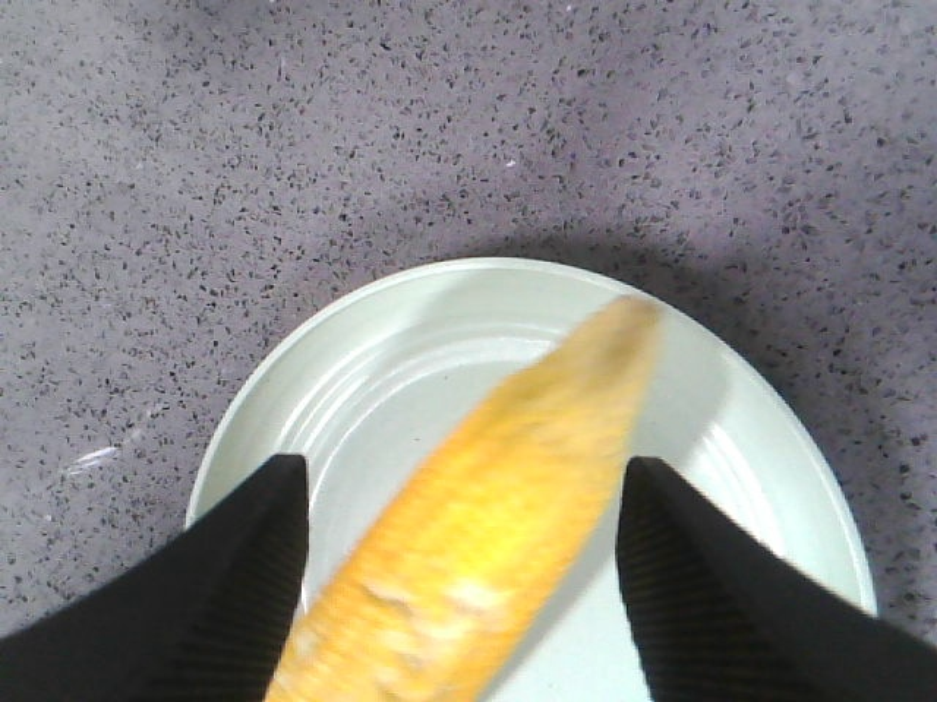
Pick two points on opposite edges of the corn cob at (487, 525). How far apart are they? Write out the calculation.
Physical size ≈ 4.0 cm
Edge pixels: (418, 470), (558, 581)
Size in pixels = √((558 - 418)² + (581 - 470)²) = 179 px
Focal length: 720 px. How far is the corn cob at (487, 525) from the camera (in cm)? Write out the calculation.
Depth = focal length · physical size / size in pixels = 720 · 4.0 / 179 = 16.1 cm
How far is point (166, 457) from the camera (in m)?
0.268
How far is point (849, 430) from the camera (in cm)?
20.6
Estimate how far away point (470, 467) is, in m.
0.157
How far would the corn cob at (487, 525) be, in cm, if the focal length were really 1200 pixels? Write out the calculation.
Depth = focal length · physical size / size in pixels = 1200 · 4.0 / 179 = 26.8 cm
